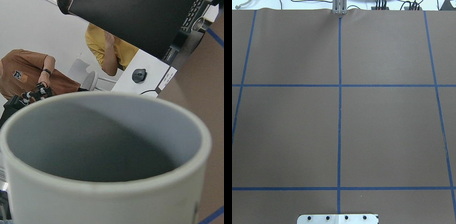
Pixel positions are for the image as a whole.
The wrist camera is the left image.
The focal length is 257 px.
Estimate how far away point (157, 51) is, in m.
0.764
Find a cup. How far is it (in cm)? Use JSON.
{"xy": [106, 186], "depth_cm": 7.4}
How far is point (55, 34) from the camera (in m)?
2.673
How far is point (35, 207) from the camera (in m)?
0.085
